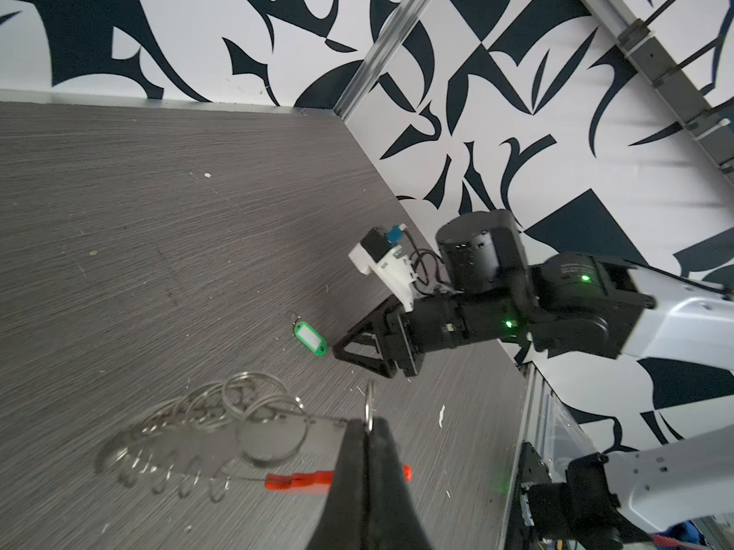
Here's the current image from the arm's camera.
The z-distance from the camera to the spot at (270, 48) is 489 mm.
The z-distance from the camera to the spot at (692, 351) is 252 mm.
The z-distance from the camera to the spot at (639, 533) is 385 mm.
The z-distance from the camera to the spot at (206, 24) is 394 mm.
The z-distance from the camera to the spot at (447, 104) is 638 mm.
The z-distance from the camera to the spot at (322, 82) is 639 mm.
